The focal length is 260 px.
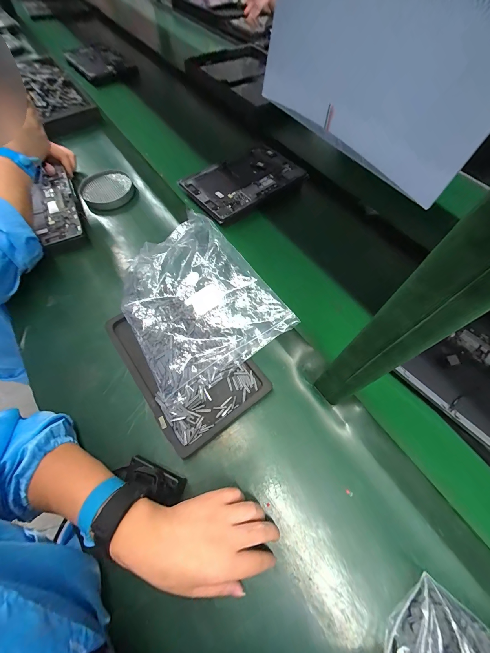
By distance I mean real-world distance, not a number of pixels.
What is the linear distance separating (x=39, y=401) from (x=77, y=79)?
914mm

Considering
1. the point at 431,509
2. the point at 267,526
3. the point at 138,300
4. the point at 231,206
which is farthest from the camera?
the point at 231,206

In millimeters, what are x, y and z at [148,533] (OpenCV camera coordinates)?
(-95, 204, 255)

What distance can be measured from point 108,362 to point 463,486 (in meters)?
0.52

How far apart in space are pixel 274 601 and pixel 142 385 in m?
0.30

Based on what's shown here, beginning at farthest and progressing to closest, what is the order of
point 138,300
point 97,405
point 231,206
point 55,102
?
point 55,102, point 231,206, point 138,300, point 97,405

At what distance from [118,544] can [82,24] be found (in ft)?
6.23

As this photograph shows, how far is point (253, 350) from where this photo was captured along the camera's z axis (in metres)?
0.39

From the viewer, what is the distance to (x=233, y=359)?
1.281 ft

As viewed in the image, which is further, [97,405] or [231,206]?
[231,206]

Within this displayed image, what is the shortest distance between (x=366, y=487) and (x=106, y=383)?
1.276ft

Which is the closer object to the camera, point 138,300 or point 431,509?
point 431,509

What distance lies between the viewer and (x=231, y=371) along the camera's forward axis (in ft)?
1.28

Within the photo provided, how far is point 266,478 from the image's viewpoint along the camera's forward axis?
341 mm

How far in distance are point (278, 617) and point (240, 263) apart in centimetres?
45.6

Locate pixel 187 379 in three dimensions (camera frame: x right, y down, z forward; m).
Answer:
(-0.083, 0.076, 0.373)

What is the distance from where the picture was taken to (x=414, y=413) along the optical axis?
1.201 ft

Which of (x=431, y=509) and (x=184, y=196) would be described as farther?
(x=184, y=196)

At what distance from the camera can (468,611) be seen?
279mm

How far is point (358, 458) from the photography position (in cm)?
34.4

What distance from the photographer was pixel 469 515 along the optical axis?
0.31 m

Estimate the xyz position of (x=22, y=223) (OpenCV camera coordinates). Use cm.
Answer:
(-36.8, -17.0, 43.1)

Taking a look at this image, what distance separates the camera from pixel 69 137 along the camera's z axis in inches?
28.01
